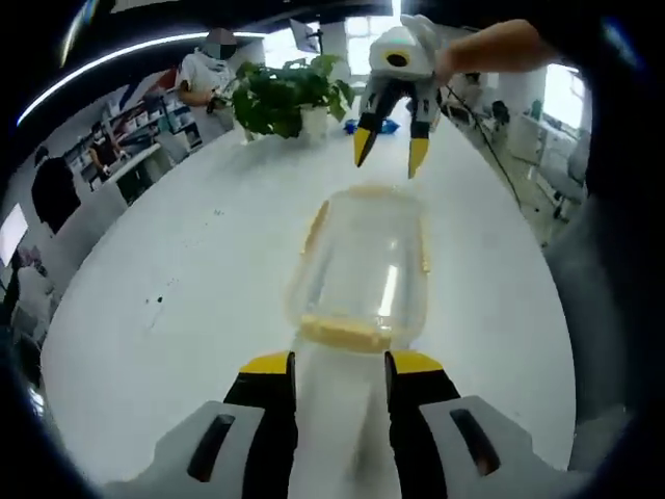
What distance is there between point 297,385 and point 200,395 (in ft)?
0.371

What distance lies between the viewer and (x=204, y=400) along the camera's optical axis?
15.5cm

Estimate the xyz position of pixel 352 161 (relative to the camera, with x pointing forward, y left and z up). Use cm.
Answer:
(48.9, -3.2, 20.5)

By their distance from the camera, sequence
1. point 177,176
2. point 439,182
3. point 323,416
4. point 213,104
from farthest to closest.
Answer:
point 213,104 → point 177,176 → point 439,182 → point 323,416

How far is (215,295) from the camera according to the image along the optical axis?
0.252 metres

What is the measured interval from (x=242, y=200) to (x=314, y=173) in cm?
16.4

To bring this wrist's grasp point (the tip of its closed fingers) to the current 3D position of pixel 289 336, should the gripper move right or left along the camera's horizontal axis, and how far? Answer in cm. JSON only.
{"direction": "left", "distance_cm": 4.9}

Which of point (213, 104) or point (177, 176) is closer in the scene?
point (177, 176)

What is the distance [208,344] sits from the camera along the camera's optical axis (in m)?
0.203

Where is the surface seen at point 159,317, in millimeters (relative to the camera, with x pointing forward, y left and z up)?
(226, 258, -98)

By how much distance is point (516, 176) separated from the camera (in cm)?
205.5

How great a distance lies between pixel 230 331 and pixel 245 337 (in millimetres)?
23

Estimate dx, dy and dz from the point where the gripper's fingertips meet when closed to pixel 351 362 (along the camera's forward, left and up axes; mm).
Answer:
(66, -14, -57)

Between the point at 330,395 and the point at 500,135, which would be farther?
the point at 500,135

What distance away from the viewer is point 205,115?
3.163 ft

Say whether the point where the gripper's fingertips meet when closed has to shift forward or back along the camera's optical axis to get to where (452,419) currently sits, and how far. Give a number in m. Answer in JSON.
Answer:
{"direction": "back", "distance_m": 0.079}

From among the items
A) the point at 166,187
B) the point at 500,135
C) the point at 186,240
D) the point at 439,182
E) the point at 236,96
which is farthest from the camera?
the point at 500,135

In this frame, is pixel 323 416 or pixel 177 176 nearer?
pixel 323 416

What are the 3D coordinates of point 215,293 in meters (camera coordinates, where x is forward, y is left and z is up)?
(0.254, 0.163, -0.059)

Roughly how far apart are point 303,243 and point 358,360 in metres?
0.174

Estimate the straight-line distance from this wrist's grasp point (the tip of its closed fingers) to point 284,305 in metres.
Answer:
0.130

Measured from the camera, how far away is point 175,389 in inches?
6.22

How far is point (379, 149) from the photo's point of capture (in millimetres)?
542

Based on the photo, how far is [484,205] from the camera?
1.133 feet

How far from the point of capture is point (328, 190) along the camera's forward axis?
402 millimetres

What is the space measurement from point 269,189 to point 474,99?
13.538 ft

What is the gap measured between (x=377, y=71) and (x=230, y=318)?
1.152 ft
